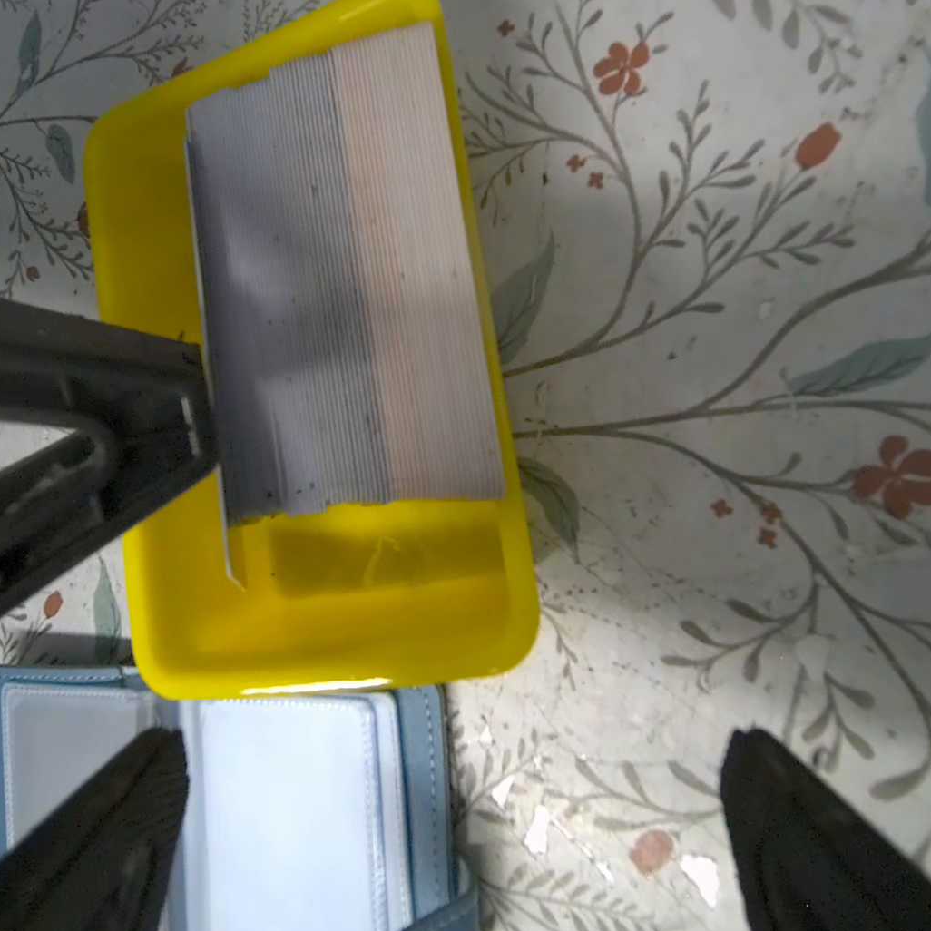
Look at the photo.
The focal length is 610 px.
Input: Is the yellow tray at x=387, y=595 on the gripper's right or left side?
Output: For the yellow tray at x=387, y=595, it's left.
